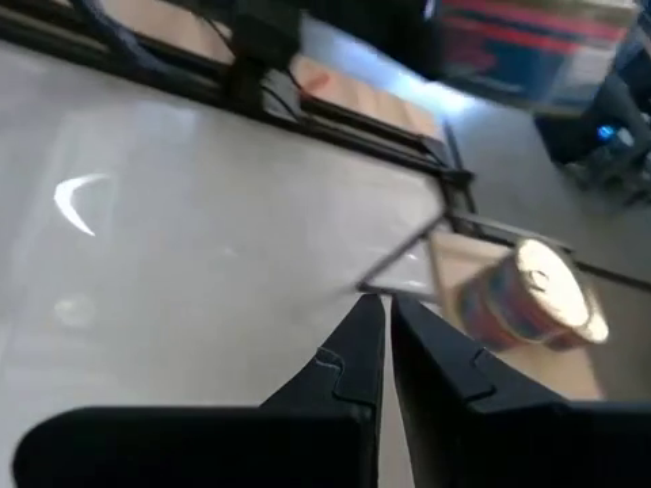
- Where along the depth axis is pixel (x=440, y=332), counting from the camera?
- approx. 8.1 cm
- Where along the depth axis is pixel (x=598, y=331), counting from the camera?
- approx. 42.1 cm
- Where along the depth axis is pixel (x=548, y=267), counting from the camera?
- approx. 37.2 cm
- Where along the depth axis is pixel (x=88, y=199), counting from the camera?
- approx. 45.9 cm
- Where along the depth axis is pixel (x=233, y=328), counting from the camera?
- approx. 46.0 cm
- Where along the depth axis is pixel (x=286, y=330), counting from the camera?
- approx. 48.7 cm
